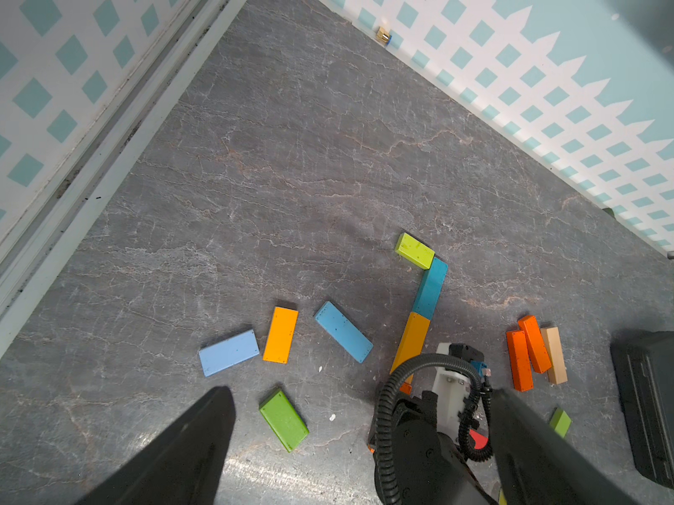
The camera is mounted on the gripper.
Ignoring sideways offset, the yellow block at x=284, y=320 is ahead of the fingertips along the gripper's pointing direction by 8.3 inches.
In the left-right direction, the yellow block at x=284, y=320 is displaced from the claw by 3.7 inches to the left.
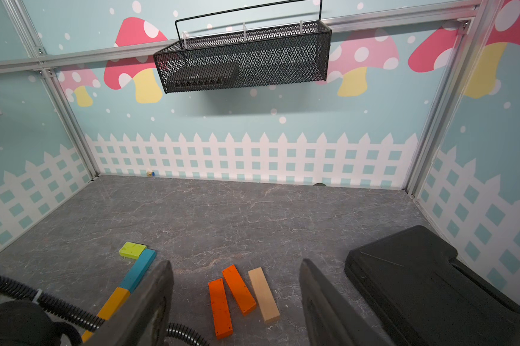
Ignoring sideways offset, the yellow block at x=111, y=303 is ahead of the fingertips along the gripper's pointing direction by 6.7 inches.
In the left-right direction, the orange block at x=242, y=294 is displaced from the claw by 0.4 inches to the right.
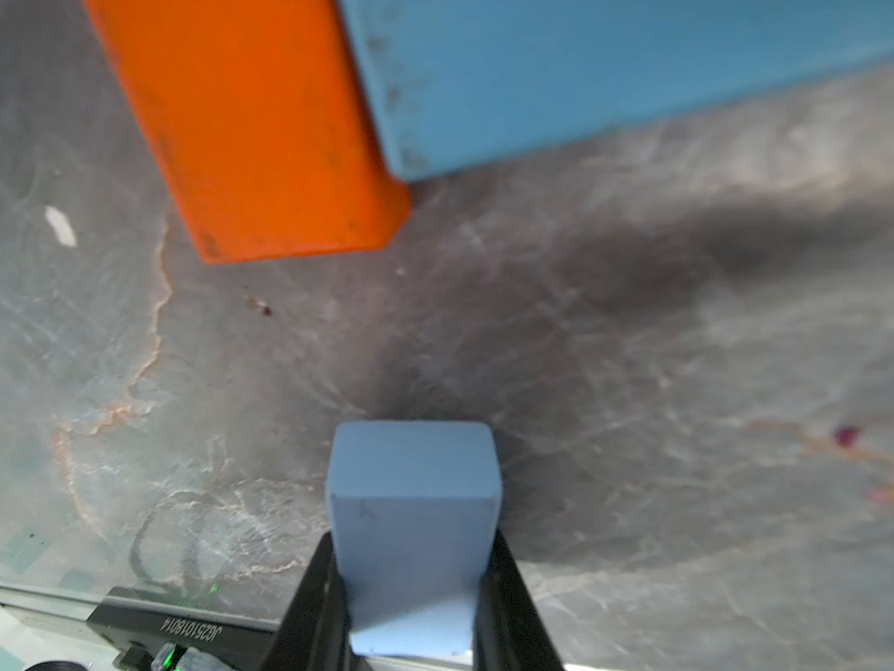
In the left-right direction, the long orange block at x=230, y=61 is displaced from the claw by 0.7 inches to the left.
